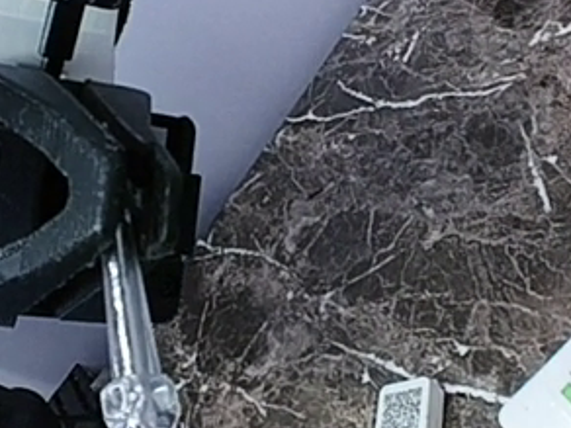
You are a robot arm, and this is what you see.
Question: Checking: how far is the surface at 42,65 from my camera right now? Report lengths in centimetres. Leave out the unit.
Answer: 18.8

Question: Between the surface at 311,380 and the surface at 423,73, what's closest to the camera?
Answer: surface at 311,380

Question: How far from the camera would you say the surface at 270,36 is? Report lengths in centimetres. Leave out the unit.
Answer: 74.7

